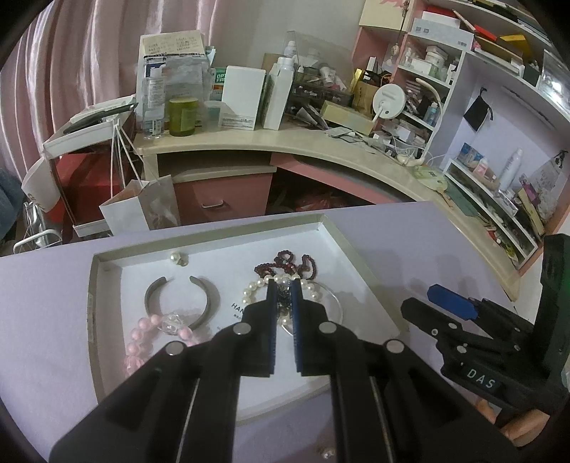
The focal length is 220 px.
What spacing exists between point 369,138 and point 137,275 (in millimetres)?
847

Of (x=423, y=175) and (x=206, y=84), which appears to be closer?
(x=206, y=84)

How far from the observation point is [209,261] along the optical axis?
0.234 metres

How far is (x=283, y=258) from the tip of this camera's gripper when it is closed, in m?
0.123

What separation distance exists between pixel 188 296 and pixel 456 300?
0.856ft

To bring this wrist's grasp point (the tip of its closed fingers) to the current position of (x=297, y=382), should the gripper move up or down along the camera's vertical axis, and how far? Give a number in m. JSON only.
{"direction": "down", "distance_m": 0.098}

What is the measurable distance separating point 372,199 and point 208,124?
1.722 ft

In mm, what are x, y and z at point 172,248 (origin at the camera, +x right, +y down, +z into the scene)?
(-124, 18, 220)

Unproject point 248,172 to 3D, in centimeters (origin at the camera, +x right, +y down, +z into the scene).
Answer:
(-10.3, -17.6, 61.5)

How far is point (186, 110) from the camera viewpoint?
0.435 metres

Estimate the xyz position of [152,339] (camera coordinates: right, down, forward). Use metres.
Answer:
(-0.121, 0.098, 0.156)

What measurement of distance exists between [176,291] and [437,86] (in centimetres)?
100.5

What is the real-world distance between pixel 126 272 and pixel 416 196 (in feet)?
2.210

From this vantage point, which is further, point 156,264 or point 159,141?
point 159,141

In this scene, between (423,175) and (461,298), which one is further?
(423,175)

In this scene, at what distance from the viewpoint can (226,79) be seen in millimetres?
468

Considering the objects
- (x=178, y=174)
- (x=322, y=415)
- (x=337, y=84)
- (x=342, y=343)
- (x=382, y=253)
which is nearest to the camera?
(x=342, y=343)

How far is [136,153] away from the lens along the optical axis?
39.5cm

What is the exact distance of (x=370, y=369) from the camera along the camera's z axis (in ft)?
0.199

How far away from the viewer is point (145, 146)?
405 mm

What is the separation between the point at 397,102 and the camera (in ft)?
2.211

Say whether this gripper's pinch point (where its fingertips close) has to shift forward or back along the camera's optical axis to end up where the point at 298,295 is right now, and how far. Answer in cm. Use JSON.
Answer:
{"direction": "back", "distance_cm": 2.9}

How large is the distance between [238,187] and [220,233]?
42.4 cm

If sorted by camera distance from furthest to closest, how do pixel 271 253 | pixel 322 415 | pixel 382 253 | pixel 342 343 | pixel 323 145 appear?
pixel 323 145 → pixel 382 253 → pixel 271 253 → pixel 322 415 → pixel 342 343

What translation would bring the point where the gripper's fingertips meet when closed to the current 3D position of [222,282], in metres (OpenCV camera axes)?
(-0.064, 0.017, 0.089)

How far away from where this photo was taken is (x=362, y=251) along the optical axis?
30.0 centimetres

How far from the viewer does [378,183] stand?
64.4 centimetres
